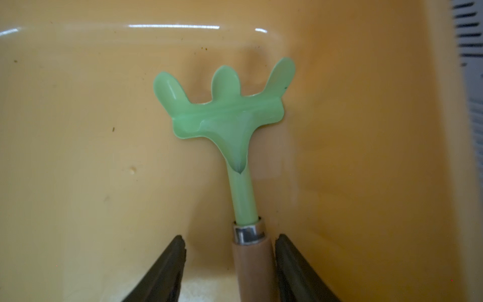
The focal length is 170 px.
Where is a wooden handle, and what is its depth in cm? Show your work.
Position in the image: (253, 258)
Edges: (237, 274), (275, 268)
Apparent size = sqrt((275 - 237)^2 + (274 - 268)^2) = 38 px
Actual size: about 2.0 cm
Distance = focal length * actual size / apparent size = 170 * 2.0 / 38 = 8.9 cm
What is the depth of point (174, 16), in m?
0.110
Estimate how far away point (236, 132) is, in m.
0.099
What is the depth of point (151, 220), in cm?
10.6
